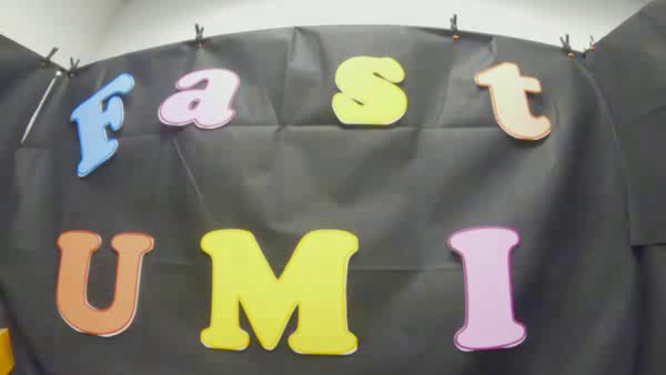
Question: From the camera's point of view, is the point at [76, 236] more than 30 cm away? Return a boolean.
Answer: true

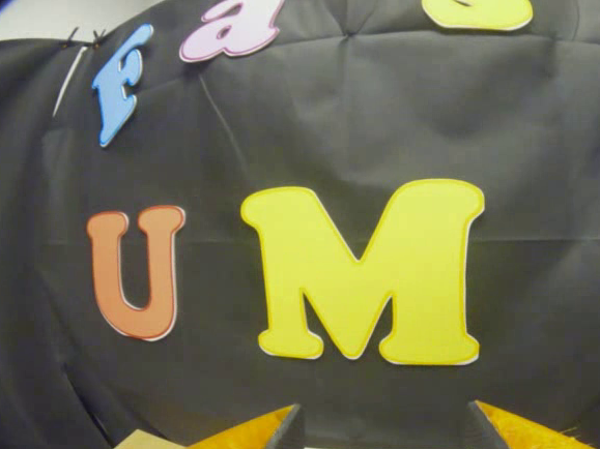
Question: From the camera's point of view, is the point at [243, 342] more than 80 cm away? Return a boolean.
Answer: false

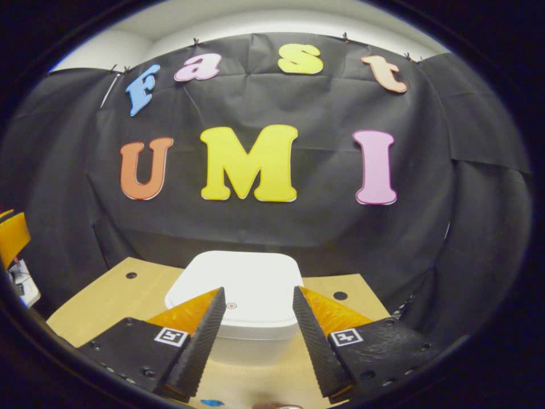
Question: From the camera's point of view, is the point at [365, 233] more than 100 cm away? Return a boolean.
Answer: false

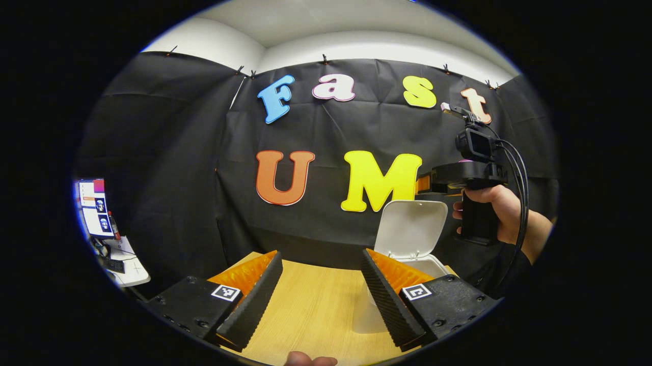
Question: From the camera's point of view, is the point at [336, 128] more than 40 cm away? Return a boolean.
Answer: true

